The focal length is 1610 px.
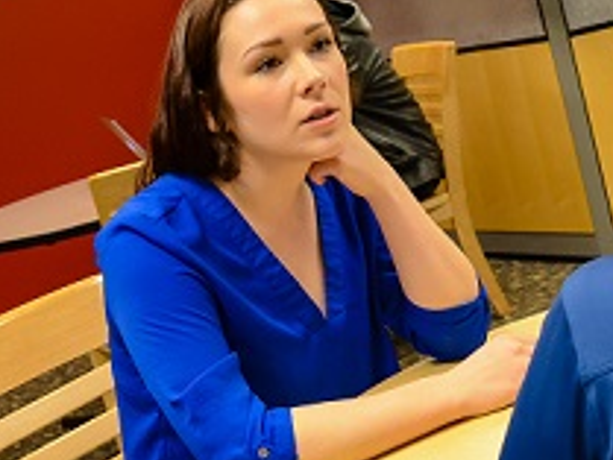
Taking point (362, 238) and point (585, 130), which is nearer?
point (362, 238)

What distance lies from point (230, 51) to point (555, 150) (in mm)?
3563

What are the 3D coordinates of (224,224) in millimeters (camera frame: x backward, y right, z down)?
(-1900, -97, -7)

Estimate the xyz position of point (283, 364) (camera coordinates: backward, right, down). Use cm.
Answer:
(-193, -3, 16)

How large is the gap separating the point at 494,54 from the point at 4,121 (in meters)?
2.05

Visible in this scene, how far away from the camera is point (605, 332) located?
93 cm

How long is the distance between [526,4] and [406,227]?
329cm

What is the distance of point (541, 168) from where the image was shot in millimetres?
5440

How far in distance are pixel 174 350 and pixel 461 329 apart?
17.6 inches

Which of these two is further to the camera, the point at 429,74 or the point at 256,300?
the point at 429,74

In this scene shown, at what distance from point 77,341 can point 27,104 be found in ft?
14.0

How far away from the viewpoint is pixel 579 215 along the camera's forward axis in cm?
538

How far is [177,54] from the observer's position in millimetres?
1954

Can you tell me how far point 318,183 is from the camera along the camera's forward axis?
80.6 inches

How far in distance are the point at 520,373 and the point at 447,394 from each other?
0.29 ft

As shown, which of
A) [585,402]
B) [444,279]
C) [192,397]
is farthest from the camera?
[444,279]

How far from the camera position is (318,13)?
1.96 m

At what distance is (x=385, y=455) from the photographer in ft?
5.67

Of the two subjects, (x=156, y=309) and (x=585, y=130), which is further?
(x=585, y=130)

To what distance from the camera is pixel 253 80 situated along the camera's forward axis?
1.90 metres

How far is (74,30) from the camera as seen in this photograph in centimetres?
646

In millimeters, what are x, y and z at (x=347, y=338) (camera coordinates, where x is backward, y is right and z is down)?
(-1997, 51, 134)

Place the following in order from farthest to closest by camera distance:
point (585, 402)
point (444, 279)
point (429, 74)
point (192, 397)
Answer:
point (429, 74)
point (444, 279)
point (192, 397)
point (585, 402)
